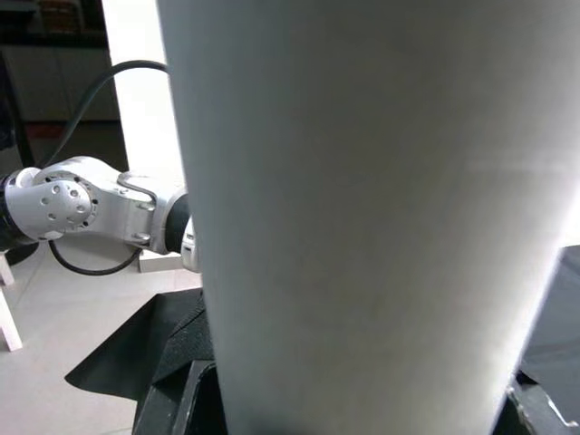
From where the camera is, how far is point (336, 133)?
0.04 meters

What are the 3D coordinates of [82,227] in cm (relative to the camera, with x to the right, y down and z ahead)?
(-16.8, 1.0, 29.3)

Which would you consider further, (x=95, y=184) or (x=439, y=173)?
(x=95, y=184)

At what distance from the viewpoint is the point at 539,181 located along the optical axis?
0.04 m

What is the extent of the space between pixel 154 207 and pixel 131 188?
0.03 m

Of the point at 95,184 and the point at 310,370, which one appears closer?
the point at 310,370

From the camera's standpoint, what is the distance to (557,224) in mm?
49

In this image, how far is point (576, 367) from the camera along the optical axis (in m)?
0.25

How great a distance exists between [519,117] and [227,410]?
0.214 ft

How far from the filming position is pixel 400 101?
0.04m

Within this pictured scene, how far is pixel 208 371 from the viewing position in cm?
6.6

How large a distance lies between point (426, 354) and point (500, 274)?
0.02m

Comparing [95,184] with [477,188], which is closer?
[477,188]

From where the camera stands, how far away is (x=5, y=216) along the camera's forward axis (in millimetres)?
291

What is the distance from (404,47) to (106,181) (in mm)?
303

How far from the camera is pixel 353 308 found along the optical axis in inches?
2.02

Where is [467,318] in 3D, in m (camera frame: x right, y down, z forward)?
(0.025, 0.015, 0.052)

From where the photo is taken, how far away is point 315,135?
0.04 m

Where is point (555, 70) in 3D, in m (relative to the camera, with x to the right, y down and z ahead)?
(0.029, -0.016, 0.040)

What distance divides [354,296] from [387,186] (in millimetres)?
16

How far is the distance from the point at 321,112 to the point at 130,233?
0.28 meters
